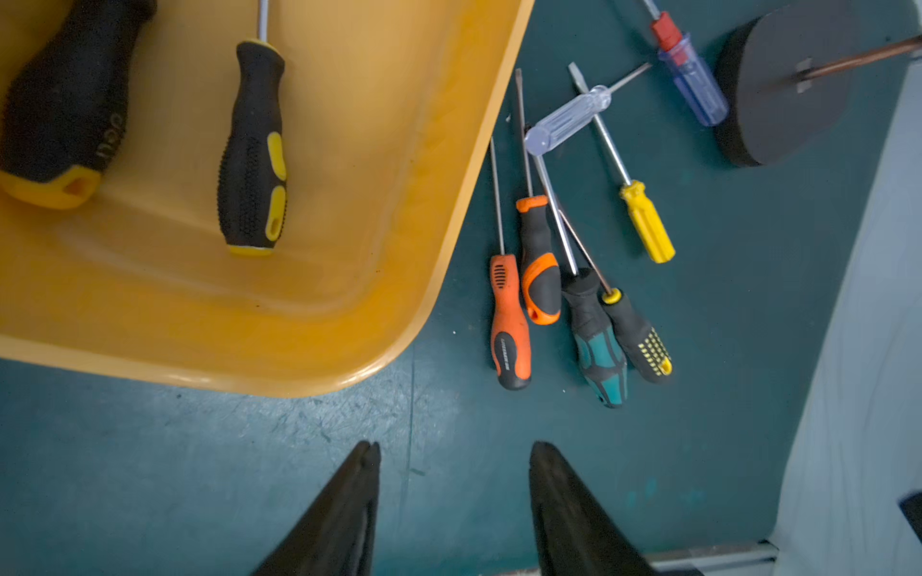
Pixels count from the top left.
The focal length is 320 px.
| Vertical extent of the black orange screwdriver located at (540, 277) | 22 mm |
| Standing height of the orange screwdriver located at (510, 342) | 22 mm |
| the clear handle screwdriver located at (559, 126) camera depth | 205 mm |
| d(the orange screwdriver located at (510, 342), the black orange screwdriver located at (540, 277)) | 43 mm |
